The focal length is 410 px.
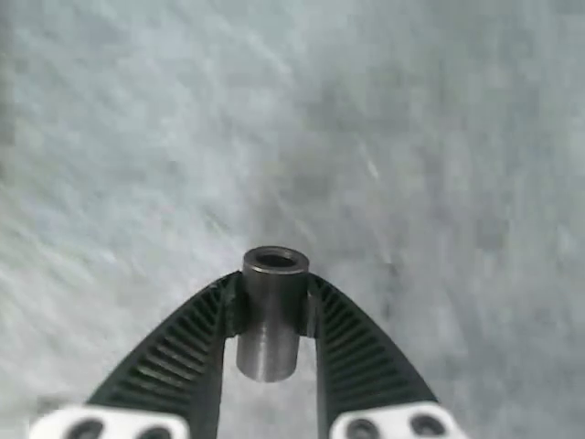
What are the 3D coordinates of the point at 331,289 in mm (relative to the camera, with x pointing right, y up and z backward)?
(8, -20, -118)

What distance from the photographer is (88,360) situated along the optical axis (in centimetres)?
15.0

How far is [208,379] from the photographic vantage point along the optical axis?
0.292 feet

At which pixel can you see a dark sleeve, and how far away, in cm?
(270, 343), 11.8 cm

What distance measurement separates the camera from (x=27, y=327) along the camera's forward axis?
0.486 ft

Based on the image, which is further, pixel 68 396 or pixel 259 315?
pixel 68 396

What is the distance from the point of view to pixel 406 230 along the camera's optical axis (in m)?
0.137

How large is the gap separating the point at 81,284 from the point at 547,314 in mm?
161

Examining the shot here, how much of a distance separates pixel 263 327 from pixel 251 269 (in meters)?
0.017

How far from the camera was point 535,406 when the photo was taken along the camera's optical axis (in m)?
0.147

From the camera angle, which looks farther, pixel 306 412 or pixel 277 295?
pixel 306 412

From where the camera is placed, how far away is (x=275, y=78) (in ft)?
0.418

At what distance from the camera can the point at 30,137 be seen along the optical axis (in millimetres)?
134

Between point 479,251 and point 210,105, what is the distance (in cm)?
10.0

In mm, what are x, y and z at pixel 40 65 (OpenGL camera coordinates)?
(-81, 48, -128)

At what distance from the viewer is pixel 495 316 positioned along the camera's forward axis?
0.465 feet

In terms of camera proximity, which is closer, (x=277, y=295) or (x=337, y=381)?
(x=337, y=381)

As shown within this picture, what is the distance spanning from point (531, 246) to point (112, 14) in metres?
0.151
